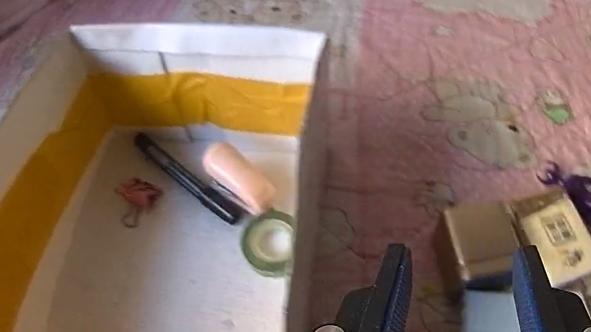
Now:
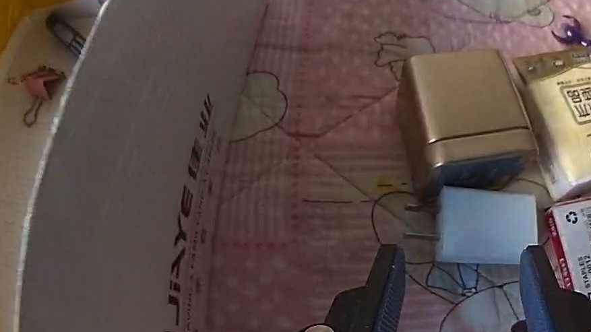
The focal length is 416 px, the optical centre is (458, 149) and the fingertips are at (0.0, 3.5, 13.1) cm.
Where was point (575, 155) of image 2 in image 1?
[551, 266]
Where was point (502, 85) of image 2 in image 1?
[503, 226]
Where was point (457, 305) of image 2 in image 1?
out of view
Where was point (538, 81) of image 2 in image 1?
[526, 217]
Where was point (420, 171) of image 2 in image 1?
[451, 281]
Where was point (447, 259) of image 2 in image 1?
out of view
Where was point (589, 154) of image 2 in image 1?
[561, 265]
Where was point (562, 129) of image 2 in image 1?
[543, 250]
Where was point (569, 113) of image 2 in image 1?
[547, 239]
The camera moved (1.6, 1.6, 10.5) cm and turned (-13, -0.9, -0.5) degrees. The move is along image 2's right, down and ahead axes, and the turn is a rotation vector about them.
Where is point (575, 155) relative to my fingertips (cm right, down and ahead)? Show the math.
Same point in image 1: (551, 266)
Lens distortion: too large to triangulate
Depth by eye ~ 19.4 cm
Right of the camera = (x - centre x) * depth / focal length = (575 - 458) * 19.4 / 416 = 5.5 cm
Down from the camera = (y - centre y) * depth / focal length = (155 - 149) * 19.4 / 416 = 0.3 cm
From the fingertips = (right, down, depth) - fingertips = (5.5, 0.3, 19.4) - (0.0, 3.5, 13.1) = (5.5, -3.2, 6.3) cm
Between the fingers? no
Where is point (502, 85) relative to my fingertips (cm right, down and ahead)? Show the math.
Same point in image 1: (503, 226)
Lens distortion: small
Corrected for the turn = (503, 226) rotated by (13, 0.9, 0.5) degrees = (509, 131)
Shift in y = 131 - 85 = 46 px
Pixels from centre = 131 - 149 = -18 px
Depth = (focal length * move down - pixels from centre * move ahead) / shift = (416 * 1.6 - (-18) * 10.5) / 46 = (665.6 - (-189)) / 46 = 854.6 / 46 = 18.6 cm
Right of the camera = (x - centre x) * depth / focal length = (502 - 458) * 18.6 / 416 = 2.0 cm
Down from the camera = (y - centre y) * depth / focal length = (85 - 149) * 18.6 / 416 = -2.9 cm
From the fingertips = (right, down, depth) - fingertips = (2.0, -2.9, 18.6) - (0.0, 3.5, 13.1) = (2.0, -6.4, 5.5) cm
Between the fingers? no
